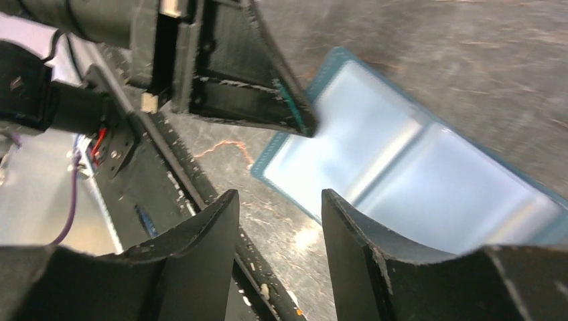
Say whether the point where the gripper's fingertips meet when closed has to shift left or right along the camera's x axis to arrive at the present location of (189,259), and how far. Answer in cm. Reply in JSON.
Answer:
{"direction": "left", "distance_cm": 2.1}

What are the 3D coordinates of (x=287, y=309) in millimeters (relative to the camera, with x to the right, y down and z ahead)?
(3, 114, 223)

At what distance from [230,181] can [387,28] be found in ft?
0.576

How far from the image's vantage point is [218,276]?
0.100 m

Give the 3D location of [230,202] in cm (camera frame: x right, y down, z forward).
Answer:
(-2.2, 1.7, 12.1)

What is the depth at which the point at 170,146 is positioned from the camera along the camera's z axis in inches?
12.99

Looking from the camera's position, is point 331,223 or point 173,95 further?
point 173,95

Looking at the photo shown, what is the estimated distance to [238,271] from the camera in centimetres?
25.1

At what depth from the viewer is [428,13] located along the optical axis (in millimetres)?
187

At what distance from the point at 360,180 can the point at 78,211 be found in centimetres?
41.4

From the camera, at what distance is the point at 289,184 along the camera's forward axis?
0.727 feet

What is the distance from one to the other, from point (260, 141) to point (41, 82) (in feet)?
0.862

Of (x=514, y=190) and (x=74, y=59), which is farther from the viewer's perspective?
(x=74, y=59)

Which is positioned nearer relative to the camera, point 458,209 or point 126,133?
point 458,209

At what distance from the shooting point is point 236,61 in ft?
0.518

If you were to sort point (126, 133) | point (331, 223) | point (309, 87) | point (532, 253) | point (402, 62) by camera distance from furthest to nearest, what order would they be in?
1. point (126, 133)
2. point (309, 87)
3. point (402, 62)
4. point (331, 223)
5. point (532, 253)

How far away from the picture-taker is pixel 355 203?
7.71 inches

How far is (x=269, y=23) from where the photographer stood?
0.262 metres

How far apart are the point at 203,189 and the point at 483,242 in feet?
0.773

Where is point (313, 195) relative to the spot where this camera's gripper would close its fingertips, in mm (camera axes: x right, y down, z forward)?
(24, 8, 61)

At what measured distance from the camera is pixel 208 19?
0.474 feet

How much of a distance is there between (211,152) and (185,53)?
5.72 inches

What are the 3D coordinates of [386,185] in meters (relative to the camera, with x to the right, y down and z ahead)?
(0.068, 0.015, 0.187)

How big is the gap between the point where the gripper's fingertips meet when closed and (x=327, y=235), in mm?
34

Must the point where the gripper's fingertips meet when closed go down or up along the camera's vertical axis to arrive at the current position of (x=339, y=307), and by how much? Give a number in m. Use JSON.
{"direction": "down", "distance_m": 0.037}

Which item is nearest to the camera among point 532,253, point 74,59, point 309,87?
point 532,253
